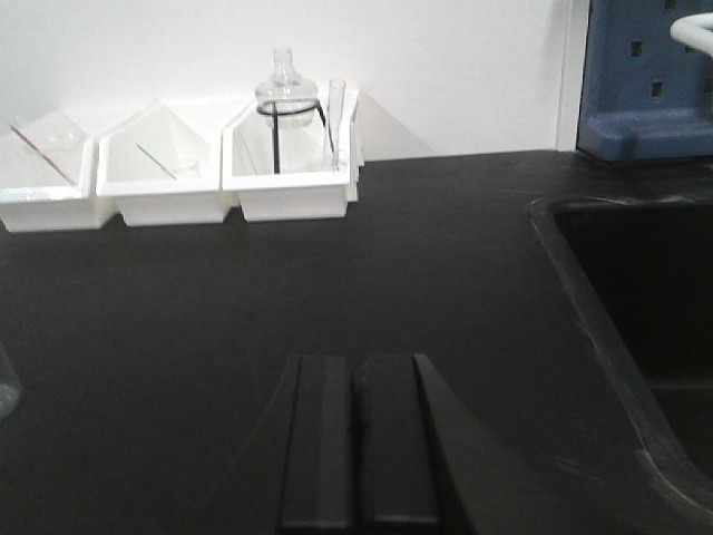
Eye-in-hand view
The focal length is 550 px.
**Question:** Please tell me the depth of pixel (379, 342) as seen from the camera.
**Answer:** 46.6 cm or so.

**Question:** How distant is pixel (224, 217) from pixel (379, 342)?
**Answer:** approx 33.2 cm

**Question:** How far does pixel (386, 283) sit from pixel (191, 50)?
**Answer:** roughly 50.3 cm

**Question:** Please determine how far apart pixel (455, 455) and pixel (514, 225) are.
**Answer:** My estimate is 58.6 cm.

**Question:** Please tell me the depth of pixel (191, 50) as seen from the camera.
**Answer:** Looks like 81.6 cm.

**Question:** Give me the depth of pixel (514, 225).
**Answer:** Close to 63.8 cm.

